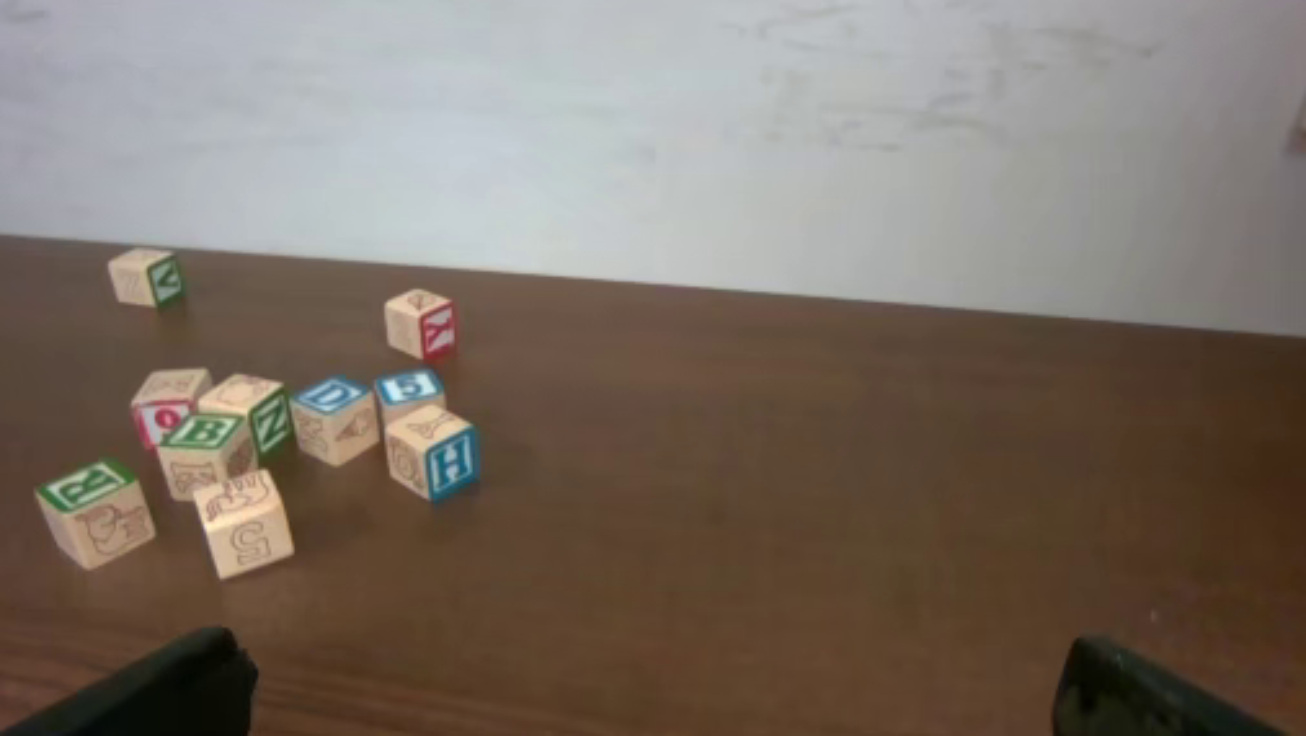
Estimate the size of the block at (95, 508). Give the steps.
Physical size ≈ 4.1 cm
Endpoints: (78, 470), (117, 557)
Size in the image = sqrt((117 - 78)^2 + (557 - 470)^2) = 95 px
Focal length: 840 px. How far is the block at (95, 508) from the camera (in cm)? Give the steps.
Distance = focal length * physical size / size in the image = 840 * 4.1 / 95 = 36.3 cm
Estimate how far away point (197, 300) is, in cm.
58.4
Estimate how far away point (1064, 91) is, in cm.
53.5
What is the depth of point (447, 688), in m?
0.301
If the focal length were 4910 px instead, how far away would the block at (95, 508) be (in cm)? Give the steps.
Distance = focal length * physical size / size in the image = 4910 * 4.1 / 95 = 211.9 cm
